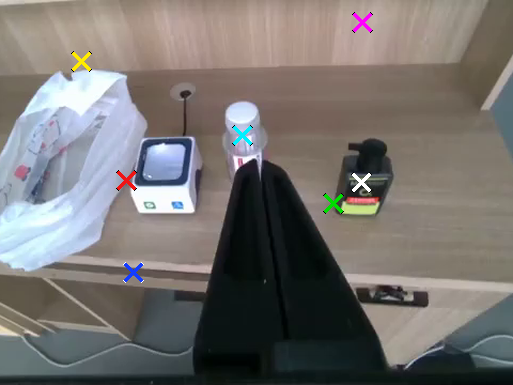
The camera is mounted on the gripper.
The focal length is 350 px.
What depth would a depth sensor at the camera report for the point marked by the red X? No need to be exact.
Around 593mm.
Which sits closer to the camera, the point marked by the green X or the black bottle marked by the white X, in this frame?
The black bottle marked by the white X.
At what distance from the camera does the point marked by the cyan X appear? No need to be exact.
Around 408mm.
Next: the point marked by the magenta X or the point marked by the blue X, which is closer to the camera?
The point marked by the blue X.
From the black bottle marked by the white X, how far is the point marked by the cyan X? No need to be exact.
Around 178mm.
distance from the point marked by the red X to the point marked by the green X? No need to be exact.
Around 351mm.
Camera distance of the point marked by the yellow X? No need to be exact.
Around 776mm.
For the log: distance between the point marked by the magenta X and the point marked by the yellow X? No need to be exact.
Around 617mm.
